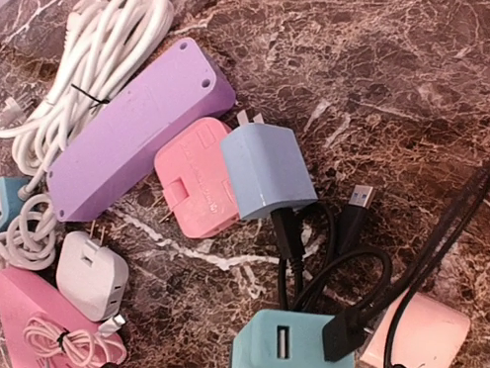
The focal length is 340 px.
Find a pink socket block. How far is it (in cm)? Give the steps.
Position in the image: (191, 169)
Endpoints: (190, 125), (202, 237)
Size in the image = √((202 - 190)² + (237 - 125)²) = 113 px
True size ≈ 6.9 cm
Depth = focal length × true size / size in the image = 340 × 6.9 / 113 = 20.8 cm
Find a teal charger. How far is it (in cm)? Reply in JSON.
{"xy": [279, 347], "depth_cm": 12.2}
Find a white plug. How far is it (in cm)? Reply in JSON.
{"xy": [92, 273], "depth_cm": 23.0}
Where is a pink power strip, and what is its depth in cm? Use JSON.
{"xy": [27, 297], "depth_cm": 22.2}
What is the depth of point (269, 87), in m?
0.203
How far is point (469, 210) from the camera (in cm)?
15.6
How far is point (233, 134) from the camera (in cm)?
16.4
